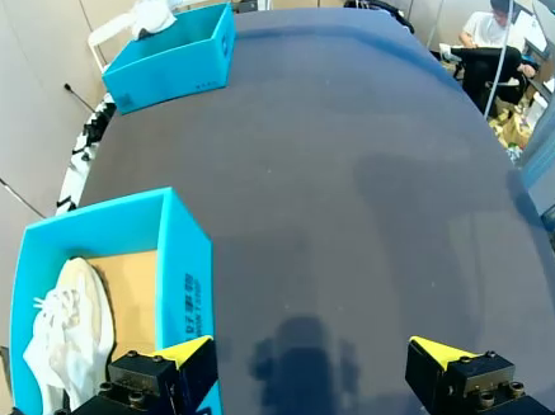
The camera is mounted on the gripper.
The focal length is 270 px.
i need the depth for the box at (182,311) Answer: 24.8 cm
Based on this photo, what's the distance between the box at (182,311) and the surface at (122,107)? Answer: 60.5 cm
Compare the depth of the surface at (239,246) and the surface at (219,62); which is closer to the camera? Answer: the surface at (239,246)
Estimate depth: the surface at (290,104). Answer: 54.9 cm
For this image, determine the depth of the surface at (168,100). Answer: 61.5 cm
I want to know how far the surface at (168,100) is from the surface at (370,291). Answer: 63.1 cm
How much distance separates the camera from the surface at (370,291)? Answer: 33.5 cm
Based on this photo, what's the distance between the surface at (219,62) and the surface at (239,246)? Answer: 43.6 cm
